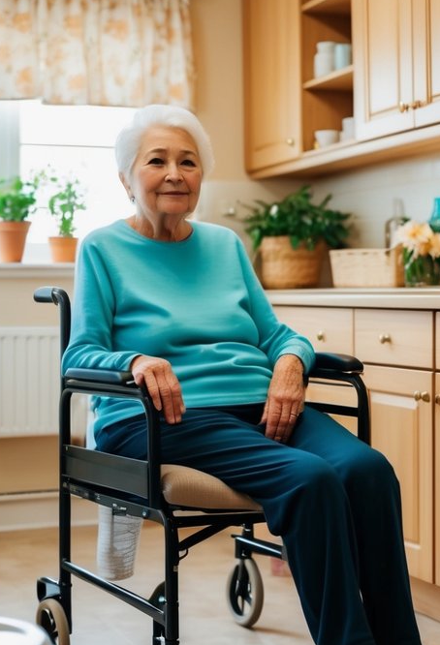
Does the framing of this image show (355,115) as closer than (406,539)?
No

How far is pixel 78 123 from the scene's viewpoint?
416 cm

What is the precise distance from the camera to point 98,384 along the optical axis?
7.28 ft

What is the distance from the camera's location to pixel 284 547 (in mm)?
2118

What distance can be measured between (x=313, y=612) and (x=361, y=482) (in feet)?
0.89

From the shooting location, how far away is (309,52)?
3.96 meters

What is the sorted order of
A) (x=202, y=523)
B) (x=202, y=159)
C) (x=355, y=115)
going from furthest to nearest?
(x=355, y=115)
(x=202, y=159)
(x=202, y=523)

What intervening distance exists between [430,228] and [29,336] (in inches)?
59.3

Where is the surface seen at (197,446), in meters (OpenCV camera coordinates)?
(-0.05, 0.25, 2.16)

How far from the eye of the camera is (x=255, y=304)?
8.46 feet

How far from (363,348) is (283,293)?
590 mm

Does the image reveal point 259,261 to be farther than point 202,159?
Yes

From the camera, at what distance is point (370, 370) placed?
10.1 ft

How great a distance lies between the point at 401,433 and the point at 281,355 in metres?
0.68

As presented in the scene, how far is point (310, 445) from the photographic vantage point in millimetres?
2237

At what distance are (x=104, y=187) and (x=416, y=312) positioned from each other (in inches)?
69.9

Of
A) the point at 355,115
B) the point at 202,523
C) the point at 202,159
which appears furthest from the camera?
the point at 355,115

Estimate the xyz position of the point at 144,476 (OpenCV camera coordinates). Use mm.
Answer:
(-152, 310, 2129)

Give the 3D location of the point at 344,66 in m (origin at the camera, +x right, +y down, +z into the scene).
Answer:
(0.46, -0.95, 3.79)

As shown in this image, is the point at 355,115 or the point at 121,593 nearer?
the point at 121,593

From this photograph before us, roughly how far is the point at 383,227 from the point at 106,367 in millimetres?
1984

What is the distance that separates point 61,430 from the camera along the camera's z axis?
8.24 ft

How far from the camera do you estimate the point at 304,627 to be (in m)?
2.81
